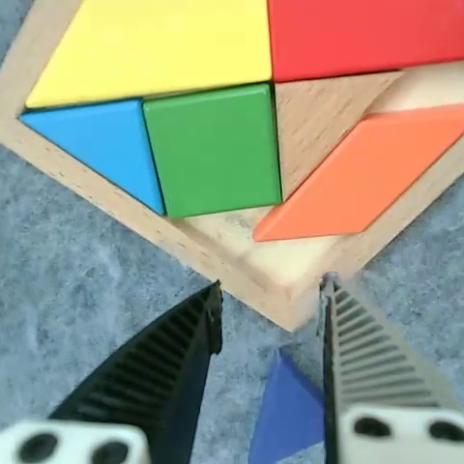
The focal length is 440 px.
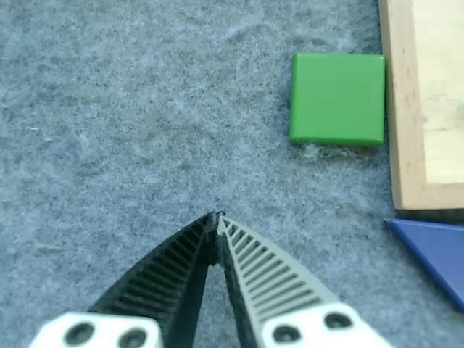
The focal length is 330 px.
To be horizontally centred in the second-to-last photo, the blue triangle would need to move right.
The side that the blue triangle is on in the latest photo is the right.
